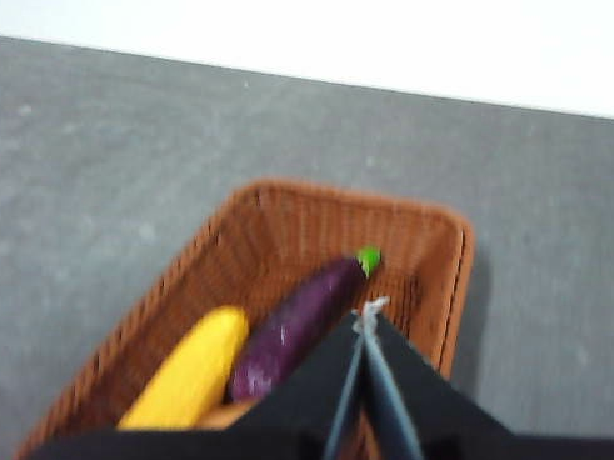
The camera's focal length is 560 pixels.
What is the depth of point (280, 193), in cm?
45.3
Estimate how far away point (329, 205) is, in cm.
45.0
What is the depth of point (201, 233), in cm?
40.3
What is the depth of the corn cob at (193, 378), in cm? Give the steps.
True span ≈ 4.0 cm
Endpoints: (167, 359), (221, 399)
Apparent span = √((221 − 167)² + (399 − 359)²) = 67 px
Depth = focal length × true span ÷ apparent span = 560 × 4.0 ÷ 67 = 33.4 cm
